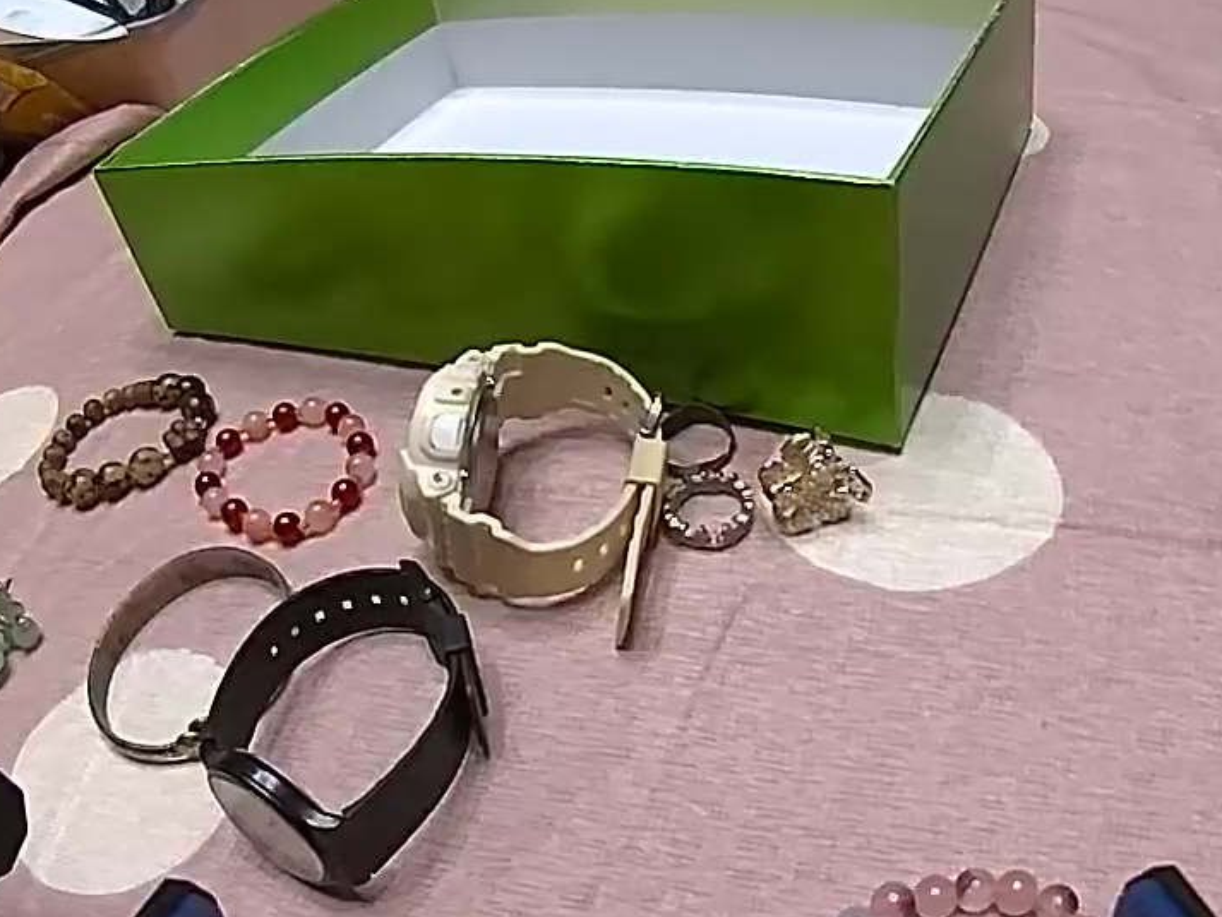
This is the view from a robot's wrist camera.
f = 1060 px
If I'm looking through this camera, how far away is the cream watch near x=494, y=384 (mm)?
I'd say 256 mm.
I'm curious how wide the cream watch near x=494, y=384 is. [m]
Around 0.06 m across.
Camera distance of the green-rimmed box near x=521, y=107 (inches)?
The green-rimmed box near x=521, y=107 sits about 17 in away.
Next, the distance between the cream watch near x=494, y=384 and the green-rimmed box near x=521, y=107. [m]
Best guess: 0.24 m.
